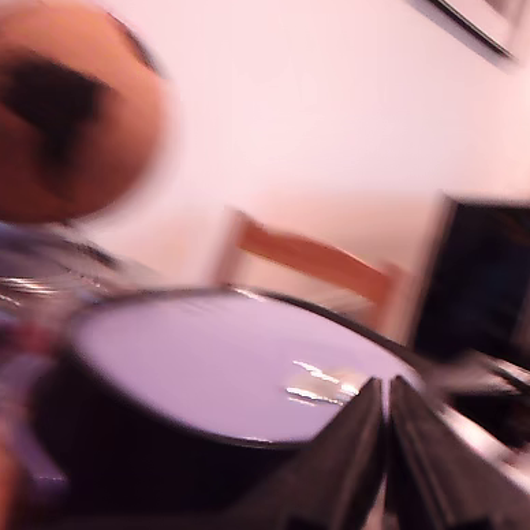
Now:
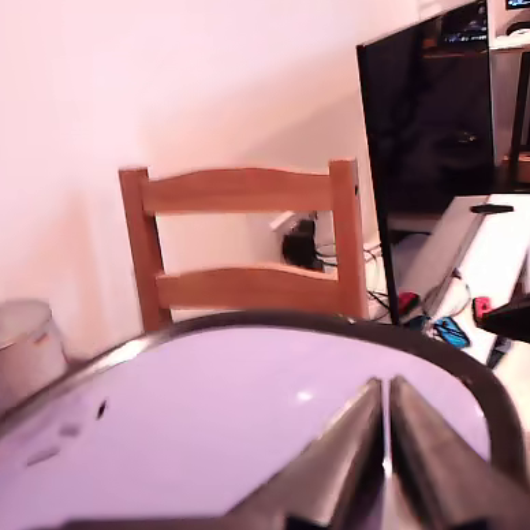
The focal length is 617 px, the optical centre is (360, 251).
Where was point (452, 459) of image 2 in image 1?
on the gripper
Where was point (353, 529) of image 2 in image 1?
on the gripper
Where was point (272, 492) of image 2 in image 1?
on the gripper
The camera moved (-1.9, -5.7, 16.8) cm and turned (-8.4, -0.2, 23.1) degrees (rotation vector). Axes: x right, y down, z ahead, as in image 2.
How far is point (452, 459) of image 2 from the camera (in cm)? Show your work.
Match in image 1: it moves with the camera, so can't triangulate
Depth by eye ≈ 9.3 cm
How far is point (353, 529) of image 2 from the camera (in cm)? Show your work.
Match in image 1: it moves with the camera, so can't triangulate
Depth by eye ≈ 8.8 cm
